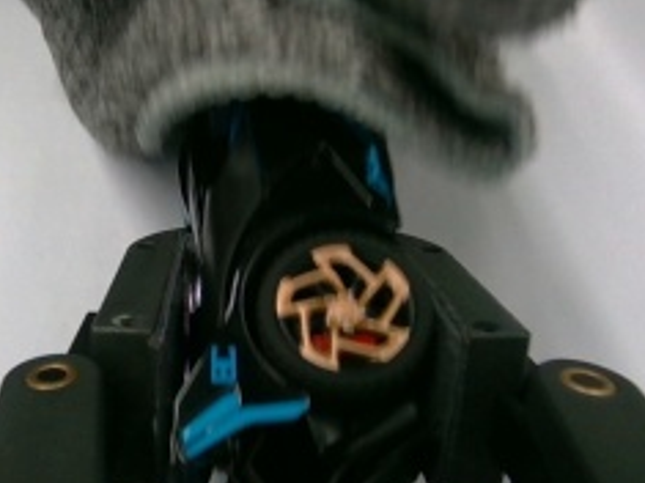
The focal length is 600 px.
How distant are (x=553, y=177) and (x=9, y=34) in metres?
0.181

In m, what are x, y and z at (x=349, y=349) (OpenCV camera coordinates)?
(0.003, 0.013, 0.074)

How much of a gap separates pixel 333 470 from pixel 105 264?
9.8 cm

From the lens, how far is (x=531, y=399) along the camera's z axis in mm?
71

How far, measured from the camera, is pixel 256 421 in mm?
71

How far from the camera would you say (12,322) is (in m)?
0.138

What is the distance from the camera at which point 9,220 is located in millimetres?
153

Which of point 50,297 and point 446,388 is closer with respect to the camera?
point 446,388

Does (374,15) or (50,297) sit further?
(50,297)

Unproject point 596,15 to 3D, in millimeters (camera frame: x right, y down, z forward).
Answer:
(90, -75, 214)

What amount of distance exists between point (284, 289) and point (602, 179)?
0.129 m

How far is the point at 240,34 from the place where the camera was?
0.095 metres

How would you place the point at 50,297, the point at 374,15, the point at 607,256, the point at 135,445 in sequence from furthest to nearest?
the point at 607,256
the point at 50,297
the point at 374,15
the point at 135,445

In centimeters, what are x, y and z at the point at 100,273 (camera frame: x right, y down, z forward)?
(-5.7, 0.8, 14.7)

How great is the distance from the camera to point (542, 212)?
6.63 inches

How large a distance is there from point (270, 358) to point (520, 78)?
0.154 meters

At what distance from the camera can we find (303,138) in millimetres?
90

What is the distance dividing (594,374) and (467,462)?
1.8cm

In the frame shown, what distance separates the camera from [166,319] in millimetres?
73

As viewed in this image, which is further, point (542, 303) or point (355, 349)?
point (542, 303)

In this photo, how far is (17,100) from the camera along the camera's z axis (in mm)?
177

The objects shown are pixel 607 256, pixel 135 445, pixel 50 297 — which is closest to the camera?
pixel 135 445
